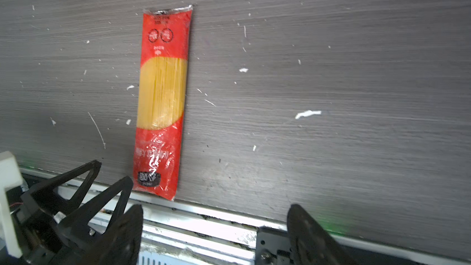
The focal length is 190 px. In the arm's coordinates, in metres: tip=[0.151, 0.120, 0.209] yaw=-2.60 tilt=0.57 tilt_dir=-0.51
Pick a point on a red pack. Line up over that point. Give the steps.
Red pack: at (166, 24)
Where the gripper would land: (261, 144)
Offset right in the picture ≈ -0.149 m
Offset up in the picture ≈ 0.179 m
Picture right, in the arm's axes = (cos(yaw), sin(yaw)) = (cos(-2.60), sin(-2.60)) = (-0.857, -0.516)
Picture up, in the arm's axes = (-sin(yaw), cos(yaw)) = (0.516, -0.857)
Move = offset right · picture right + offset up · picture up = -0.149 · (-0.857, -0.516) + 0.179 · (0.516, -0.857) = (0.220, -0.077) m
Goal = tip + move = (0.151, 0.120) + (0.220, -0.077) = (0.371, 0.043) m
Length of the move = √(0.220² + (-0.077)²) = 0.233 m
Lined up before the move (within 0.02 m)? 0.233 ≥ 0.02, so no
